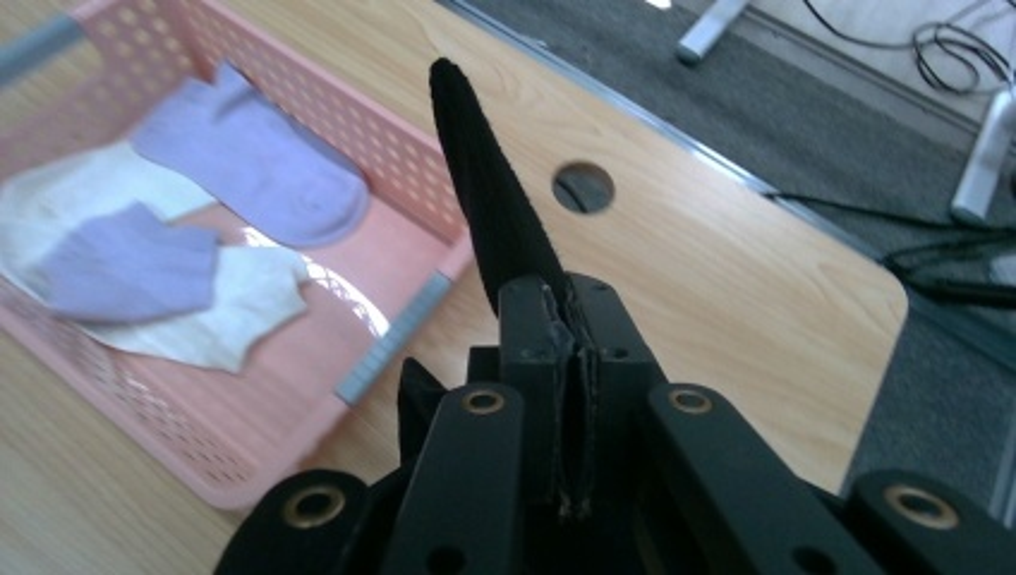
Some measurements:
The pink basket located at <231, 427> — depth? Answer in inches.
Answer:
12.1 in.
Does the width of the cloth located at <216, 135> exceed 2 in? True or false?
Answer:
True.
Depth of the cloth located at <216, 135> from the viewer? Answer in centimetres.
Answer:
37.5 cm.
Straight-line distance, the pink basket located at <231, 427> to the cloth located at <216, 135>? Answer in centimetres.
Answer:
21.0 cm.
